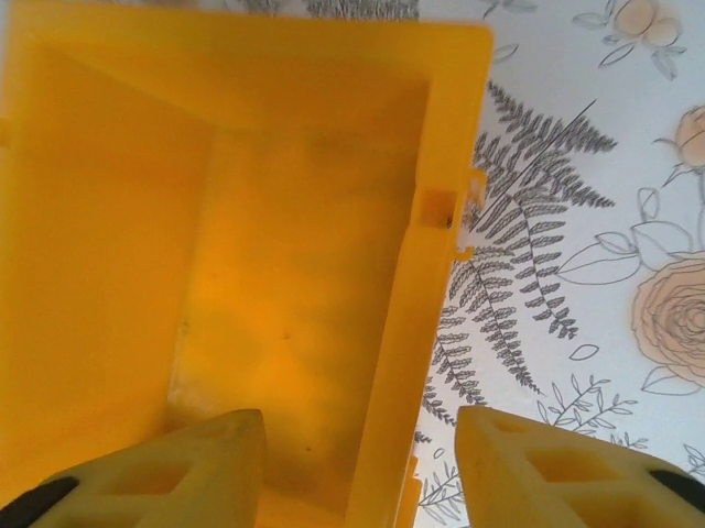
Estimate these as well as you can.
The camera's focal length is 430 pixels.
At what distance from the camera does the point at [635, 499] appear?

Around 5.8 cm

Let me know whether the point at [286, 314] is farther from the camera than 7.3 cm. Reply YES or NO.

YES

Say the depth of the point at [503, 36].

Around 14.9 cm

